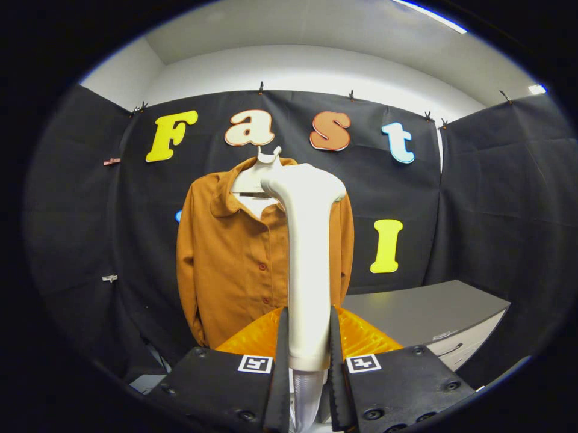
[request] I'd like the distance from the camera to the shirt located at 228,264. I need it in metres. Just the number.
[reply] 0.433
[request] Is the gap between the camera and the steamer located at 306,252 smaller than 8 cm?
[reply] no
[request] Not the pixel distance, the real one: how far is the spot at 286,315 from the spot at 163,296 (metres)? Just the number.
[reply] 1.034
